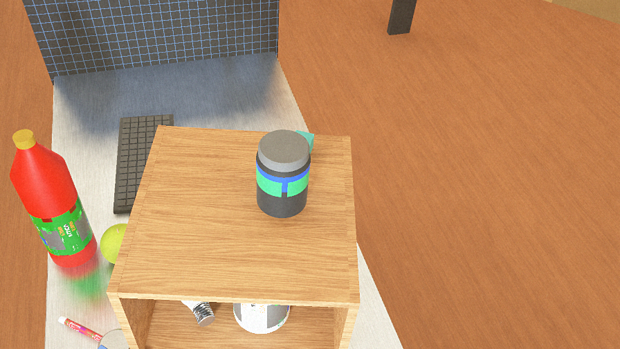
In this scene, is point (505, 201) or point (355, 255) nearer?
point (355, 255)

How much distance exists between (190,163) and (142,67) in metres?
0.841

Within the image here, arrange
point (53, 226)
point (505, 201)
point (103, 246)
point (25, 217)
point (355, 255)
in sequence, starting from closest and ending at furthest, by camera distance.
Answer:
point (355, 255) → point (53, 226) → point (103, 246) → point (25, 217) → point (505, 201)

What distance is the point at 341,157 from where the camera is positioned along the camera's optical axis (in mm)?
770

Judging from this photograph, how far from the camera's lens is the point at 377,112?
8.053 feet

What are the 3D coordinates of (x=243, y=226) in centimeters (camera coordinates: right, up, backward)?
(-8.5, -6.7, -67.3)

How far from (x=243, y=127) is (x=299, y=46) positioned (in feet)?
5.107

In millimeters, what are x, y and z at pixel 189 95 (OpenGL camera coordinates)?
(-323, 210, -1404)

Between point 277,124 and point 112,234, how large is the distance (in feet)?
1.696

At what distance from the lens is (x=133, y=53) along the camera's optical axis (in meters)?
1.440

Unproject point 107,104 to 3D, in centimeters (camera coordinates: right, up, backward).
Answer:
(-52.3, 18.0, -135.7)

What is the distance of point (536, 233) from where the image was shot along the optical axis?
202.8cm

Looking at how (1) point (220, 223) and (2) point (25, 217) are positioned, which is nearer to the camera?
(1) point (220, 223)

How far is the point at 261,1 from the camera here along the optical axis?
4.723ft

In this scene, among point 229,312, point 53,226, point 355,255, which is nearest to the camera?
point 355,255

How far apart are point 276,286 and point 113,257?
502 millimetres

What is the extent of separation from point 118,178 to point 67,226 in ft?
0.791

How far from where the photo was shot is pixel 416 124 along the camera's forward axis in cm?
241.6

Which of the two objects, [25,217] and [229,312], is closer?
[229,312]

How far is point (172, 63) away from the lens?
149.6 cm

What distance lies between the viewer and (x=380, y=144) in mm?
2308

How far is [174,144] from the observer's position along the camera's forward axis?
76.5cm

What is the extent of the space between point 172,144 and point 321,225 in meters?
0.255
